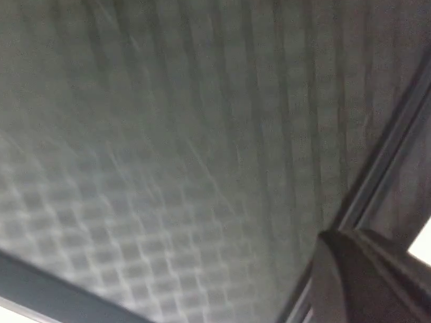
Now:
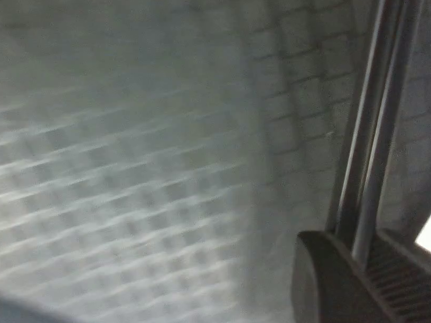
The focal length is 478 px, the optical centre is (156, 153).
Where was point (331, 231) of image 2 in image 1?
on the gripper
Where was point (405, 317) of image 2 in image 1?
on the gripper
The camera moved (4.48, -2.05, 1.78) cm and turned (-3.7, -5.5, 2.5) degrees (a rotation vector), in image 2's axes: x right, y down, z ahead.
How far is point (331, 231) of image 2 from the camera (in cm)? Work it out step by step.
Match in image 1: it moves with the camera, so can't triangulate
Estimated depth ≈ 11.8 cm
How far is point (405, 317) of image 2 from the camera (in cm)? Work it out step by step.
Match in image 1: it moves with the camera, so can't triangulate
Estimated depth ≈ 8.8 cm
